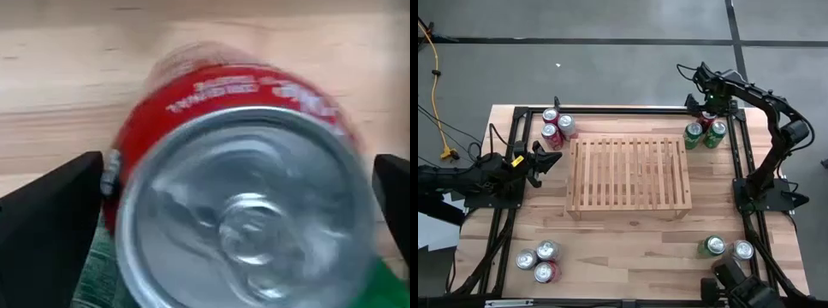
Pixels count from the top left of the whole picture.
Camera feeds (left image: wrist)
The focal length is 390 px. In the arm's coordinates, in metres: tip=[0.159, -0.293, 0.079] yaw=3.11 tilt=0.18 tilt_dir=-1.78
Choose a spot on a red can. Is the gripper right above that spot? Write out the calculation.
Red can: pixel (234, 190)
Going straight down, the gripper lands at: (249, 166)
Error right in the image ≈ -0.006 m
Error up in the image ≈ 0.002 m
Image right, in the arm's axes = (cos(yaw), sin(yaw)) = (cos(3.11), sin(3.11)) = (-1.000, 0.032)
Image up, in the arm's axes = (-sin(yaw), cos(yaw)) = (-0.032, -1.000)
Move = error right × image right + error up × image up = -0.006 × (-1.000, 0.032) + 0.002 × (-0.032, -1.000) = (0.006, -0.002) m
New position = tip + move = (0.159, -0.293) + (0.006, -0.002) = (0.165, -0.295) m
Length of the move = √(0.006² + (-0.002)²) = 0.006 m
Lined up (within 0.02 m)? 0.006 < 0.02, so yes
